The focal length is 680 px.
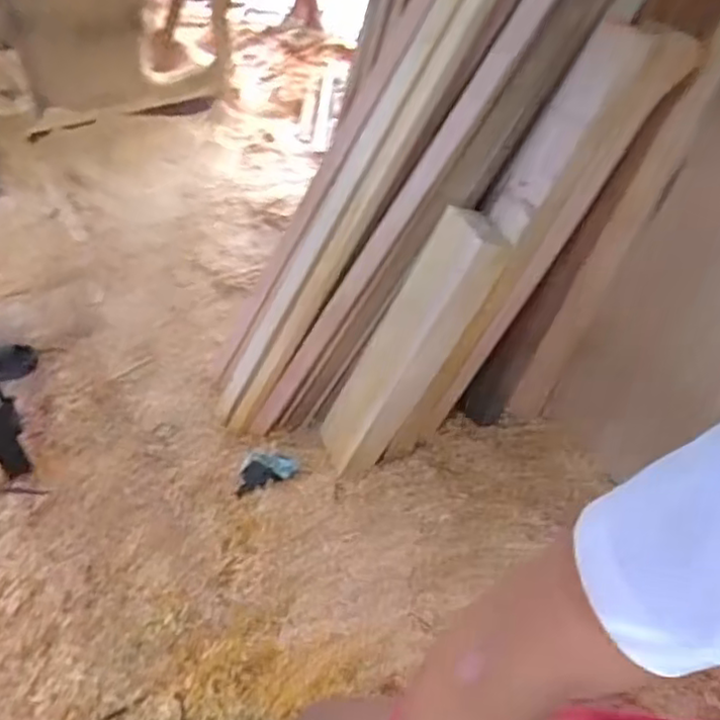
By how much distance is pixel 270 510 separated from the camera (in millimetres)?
1534

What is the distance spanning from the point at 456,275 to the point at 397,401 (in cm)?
39.1

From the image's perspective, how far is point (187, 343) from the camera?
2041mm

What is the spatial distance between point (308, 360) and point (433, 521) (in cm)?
54.5

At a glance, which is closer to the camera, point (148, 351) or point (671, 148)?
point (671, 148)

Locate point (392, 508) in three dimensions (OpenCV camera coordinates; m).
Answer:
(0.076, 0.344, 1.570)

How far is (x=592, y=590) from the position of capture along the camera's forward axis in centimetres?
29.5

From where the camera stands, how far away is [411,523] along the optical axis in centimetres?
153.0

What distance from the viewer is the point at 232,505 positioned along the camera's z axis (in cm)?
156.6

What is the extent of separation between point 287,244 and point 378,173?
35.2 cm

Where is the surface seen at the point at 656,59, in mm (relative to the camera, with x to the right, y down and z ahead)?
(558, -565, 1311)

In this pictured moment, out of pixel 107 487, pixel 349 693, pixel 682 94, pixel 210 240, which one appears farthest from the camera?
pixel 210 240

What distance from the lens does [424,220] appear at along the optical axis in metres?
1.63

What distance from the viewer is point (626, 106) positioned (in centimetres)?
135.2

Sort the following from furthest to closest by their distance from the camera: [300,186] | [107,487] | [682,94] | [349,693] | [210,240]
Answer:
[300,186] → [210,240] → [107,487] → [682,94] → [349,693]

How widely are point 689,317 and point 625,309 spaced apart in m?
0.14

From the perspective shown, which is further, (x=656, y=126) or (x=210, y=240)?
(x=210, y=240)

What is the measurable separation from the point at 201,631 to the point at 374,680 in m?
0.35

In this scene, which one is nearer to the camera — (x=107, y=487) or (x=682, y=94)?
(x=682, y=94)

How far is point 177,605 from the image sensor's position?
135.2cm

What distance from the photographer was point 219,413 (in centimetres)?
178.3

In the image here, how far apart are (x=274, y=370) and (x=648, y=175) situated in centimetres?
99.8

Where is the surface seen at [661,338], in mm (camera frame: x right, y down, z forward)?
(647, -46, 1475)
